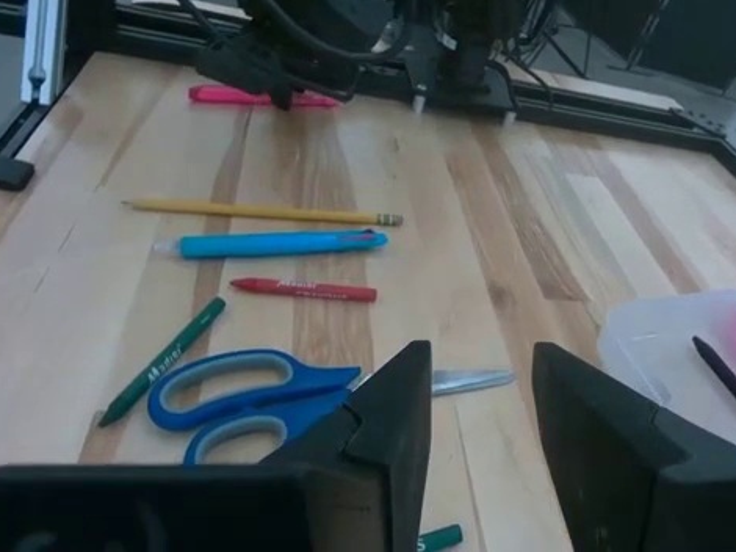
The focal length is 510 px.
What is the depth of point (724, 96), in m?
3.813
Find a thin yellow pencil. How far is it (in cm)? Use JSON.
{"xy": [168, 206], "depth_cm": 33.9}
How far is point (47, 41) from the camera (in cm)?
39.1
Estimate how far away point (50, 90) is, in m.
0.390
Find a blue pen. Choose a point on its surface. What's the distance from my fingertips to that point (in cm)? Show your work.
Where the fingertips would meet: pixel (485, 360), depth ~ 10.9 cm
Blue pen: pixel (324, 240), depth ~ 34.4 cm
Ahead = object depth - fingertip depth = 34.4 - 10.9 = 23.5 cm
Right of the fingertips ~ -8.5 cm
Down from the fingertips ~ -4.1 cm
Straight-line distance = sqrt(ahead**2 + right**2 + down**2) = sqrt(23.5**2 + (-8.5)**2 + (-4.1)**2) = 25.3 cm
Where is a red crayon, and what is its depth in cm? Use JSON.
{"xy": [251, 284], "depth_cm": 30.7}
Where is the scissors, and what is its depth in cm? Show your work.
Location: (282, 408)
Edge pixels: (154, 421), (359, 372)
Size in pixels = sqrt((359 - 154)**2 + (421 - 372)**2) = 211 px
Physical size ~ 9.9 cm
Distance = focal length * physical size / size in pixels = 510 * 9.9 / 211 = 23.9 cm
